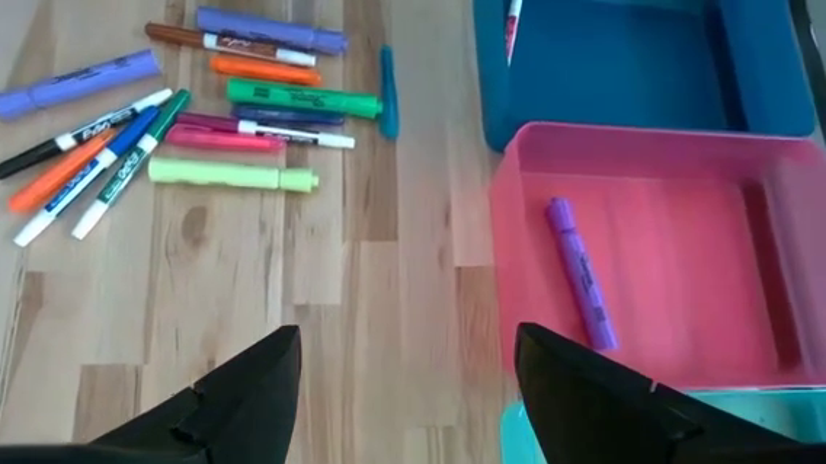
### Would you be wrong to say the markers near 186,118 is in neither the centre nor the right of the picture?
no

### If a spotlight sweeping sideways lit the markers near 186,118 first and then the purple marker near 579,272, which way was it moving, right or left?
right

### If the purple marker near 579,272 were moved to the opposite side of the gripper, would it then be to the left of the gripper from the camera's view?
yes

